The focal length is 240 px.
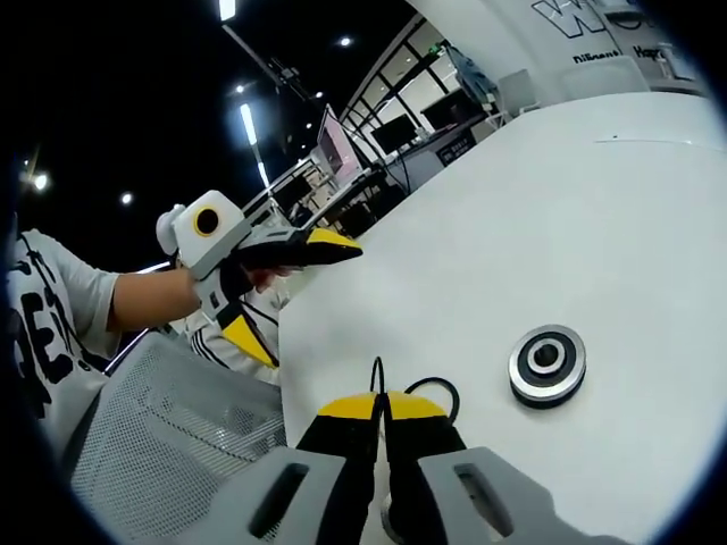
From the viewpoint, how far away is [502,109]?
62.03 inches

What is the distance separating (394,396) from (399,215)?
0.47m

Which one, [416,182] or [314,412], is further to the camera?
[416,182]

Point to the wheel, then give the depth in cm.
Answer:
(548, 363), 8.6 cm

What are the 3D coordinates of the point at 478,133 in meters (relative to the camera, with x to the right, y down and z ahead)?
(0.968, -1.340, 1.759)

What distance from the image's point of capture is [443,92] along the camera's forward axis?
99.50 inches

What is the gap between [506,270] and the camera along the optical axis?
7.11 inches

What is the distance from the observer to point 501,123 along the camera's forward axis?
1644mm

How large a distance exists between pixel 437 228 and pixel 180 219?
0.32 m

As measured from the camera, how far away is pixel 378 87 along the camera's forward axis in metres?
3.18

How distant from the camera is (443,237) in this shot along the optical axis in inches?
11.93

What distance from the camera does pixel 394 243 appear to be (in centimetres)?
40.0

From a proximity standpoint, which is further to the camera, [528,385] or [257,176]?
[257,176]

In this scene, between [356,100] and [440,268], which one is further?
[356,100]

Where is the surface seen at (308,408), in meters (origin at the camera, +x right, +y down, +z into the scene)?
(-0.062, 0.124, 0.202)

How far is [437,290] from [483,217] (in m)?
0.13

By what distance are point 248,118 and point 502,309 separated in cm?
325.2

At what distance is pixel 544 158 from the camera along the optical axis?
0.28m
